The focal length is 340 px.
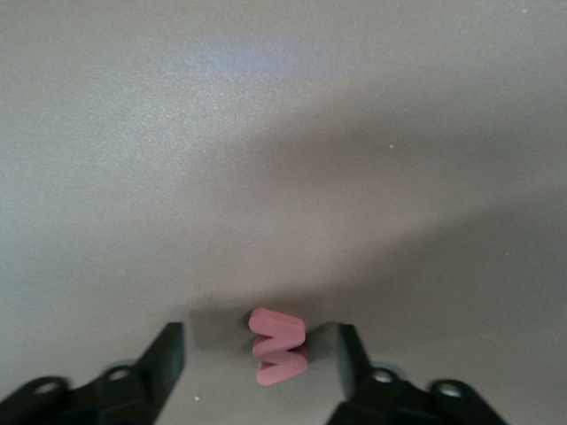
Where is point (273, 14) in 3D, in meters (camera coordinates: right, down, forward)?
(-0.005, -0.075, 0.128)

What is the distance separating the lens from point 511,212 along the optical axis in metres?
0.139

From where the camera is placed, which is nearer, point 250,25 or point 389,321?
point 250,25

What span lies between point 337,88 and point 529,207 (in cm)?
9.1

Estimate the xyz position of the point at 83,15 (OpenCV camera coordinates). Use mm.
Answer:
(-79, -78, 133)

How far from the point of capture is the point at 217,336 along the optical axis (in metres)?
0.162

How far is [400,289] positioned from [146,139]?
126mm

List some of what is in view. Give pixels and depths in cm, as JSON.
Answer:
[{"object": "pink letter", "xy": [278, 347], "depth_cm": 15.3}]

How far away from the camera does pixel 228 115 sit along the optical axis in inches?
5.42

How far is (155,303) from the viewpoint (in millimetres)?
160

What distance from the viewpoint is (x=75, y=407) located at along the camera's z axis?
103 millimetres

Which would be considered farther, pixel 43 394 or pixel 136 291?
pixel 136 291

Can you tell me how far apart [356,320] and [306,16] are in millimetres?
128

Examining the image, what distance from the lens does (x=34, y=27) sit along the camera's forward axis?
136 mm

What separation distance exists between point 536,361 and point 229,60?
186mm

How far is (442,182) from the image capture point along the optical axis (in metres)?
0.138

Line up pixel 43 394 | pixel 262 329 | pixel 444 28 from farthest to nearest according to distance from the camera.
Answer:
pixel 262 329 > pixel 444 28 > pixel 43 394

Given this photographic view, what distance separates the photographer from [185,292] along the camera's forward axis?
158 millimetres
